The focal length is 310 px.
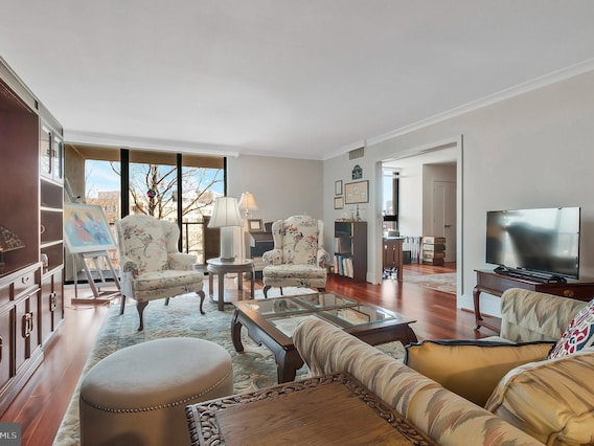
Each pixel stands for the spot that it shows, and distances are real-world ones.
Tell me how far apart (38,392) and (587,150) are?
442cm

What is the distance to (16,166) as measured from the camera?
2156 mm

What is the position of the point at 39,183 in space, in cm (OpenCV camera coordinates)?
(-190, -29, 223)

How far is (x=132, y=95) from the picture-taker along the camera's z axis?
3105 millimetres

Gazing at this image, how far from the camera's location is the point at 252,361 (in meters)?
2.26

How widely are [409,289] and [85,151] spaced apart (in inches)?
211

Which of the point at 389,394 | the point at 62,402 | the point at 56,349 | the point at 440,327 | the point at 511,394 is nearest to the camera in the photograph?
the point at 511,394

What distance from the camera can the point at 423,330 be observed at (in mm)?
2982

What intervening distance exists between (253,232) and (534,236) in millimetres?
3880

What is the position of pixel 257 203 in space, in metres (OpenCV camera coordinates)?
(-0.74, -0.36, 5.85)

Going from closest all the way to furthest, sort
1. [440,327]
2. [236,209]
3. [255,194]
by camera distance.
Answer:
[440,327], [236,209], [255,194]

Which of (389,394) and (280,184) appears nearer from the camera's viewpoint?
(389,394)

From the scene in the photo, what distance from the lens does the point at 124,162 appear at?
4.94 meters

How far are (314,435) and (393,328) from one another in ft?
4.71

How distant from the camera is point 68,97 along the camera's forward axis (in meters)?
3.13

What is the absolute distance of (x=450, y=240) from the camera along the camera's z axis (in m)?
7.82

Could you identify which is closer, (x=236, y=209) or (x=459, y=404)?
(x=459, y=404)

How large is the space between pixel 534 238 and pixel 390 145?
7.92 feet

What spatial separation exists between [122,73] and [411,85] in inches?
102

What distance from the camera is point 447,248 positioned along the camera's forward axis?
7.72 metres

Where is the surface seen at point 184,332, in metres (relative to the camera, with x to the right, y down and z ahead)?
(-1.02, 0.99, 2.81)

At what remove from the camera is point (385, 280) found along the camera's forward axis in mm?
5445
